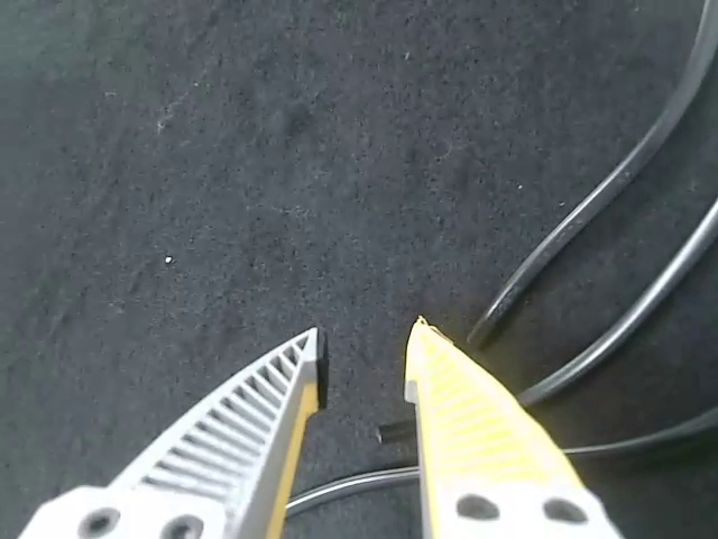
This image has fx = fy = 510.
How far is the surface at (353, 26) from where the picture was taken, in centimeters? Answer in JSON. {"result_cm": 16.9}
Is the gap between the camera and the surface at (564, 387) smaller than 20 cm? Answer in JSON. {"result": true}
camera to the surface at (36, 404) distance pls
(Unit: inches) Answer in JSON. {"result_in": 7.4}
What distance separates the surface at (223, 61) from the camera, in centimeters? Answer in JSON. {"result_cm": 18.4}
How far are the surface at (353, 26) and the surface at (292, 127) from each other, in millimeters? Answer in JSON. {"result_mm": 39}
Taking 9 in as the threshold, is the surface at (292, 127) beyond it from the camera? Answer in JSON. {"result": false}
